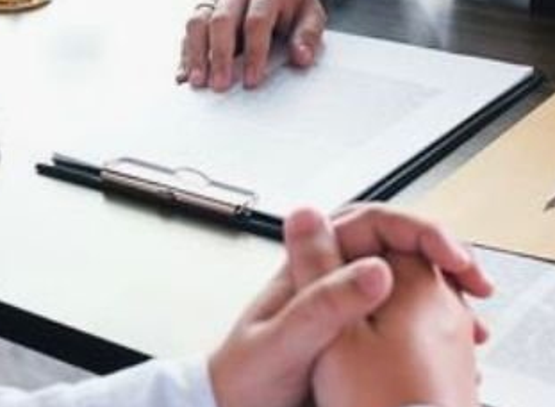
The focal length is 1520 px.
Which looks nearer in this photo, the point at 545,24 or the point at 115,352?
the point at 115,352

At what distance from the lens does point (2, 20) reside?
5.31ft

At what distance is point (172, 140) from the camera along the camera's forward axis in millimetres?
1288

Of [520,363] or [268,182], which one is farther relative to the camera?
[268,182]

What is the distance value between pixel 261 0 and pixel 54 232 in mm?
403

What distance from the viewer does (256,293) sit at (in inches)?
42.1

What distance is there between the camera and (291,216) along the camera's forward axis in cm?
99

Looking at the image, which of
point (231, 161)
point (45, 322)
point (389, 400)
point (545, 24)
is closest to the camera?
point (389, 400)

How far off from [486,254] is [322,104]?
0.98 feet

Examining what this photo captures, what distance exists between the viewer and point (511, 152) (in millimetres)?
1241

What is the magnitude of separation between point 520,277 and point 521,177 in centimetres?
16

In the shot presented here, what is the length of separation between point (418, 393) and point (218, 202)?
337 mm

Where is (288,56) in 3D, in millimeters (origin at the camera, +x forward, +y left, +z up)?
(1459, -10, 142)

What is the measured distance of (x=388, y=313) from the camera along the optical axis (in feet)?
3.07

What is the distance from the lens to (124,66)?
147 centimetres

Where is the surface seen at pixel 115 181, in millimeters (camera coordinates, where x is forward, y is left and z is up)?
(1219, 130, 18)

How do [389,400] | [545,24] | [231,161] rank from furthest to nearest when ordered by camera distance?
[545,24]
[231,161]
[389,400]

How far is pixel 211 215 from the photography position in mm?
1170

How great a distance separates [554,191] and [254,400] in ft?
1.15

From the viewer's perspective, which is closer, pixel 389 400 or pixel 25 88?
pixel 389 400

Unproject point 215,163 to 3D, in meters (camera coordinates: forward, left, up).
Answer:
(1.24, 0.05, 0.03)

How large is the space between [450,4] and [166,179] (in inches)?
19.9

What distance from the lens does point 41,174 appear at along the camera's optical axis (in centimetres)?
126
